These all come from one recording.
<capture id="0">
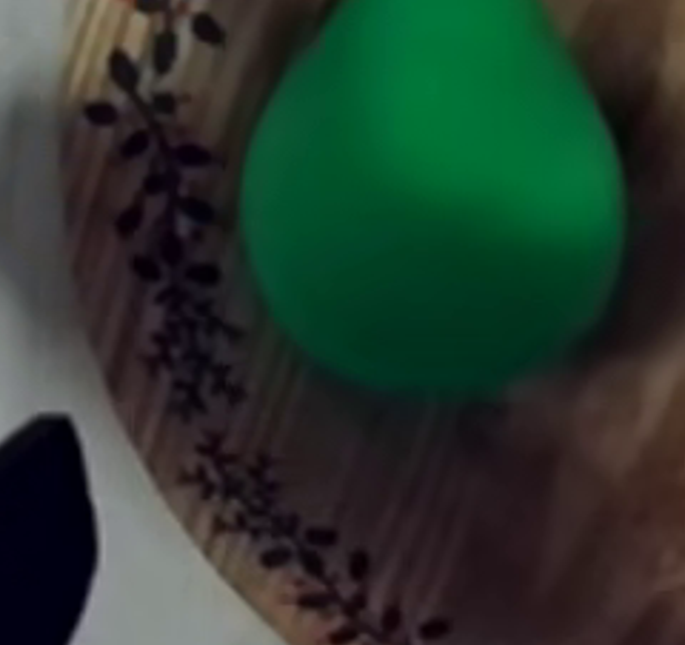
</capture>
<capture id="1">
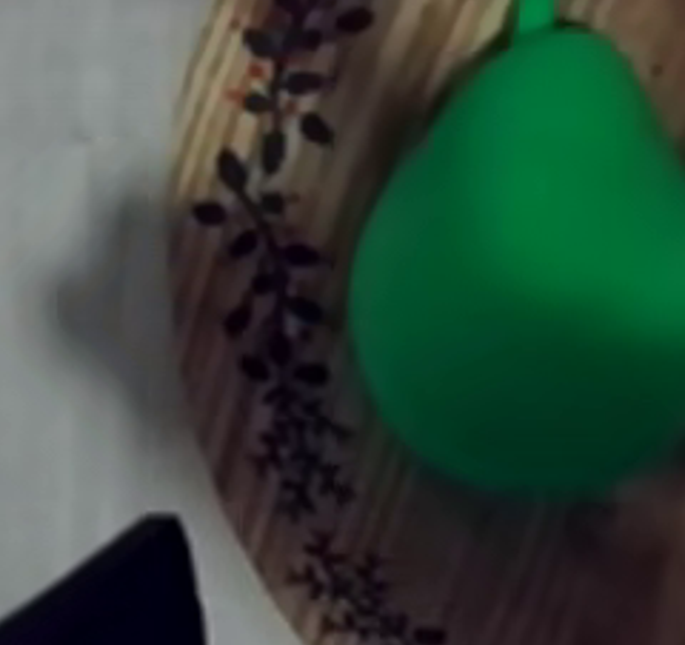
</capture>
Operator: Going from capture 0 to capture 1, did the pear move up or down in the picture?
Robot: Down
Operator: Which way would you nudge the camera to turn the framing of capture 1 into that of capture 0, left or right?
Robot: Right
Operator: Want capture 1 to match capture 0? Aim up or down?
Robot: Down
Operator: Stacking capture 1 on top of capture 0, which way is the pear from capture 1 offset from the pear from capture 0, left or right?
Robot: Right
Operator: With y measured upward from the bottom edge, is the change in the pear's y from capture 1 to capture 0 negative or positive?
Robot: Positive
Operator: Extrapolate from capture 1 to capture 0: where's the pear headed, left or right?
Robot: Left
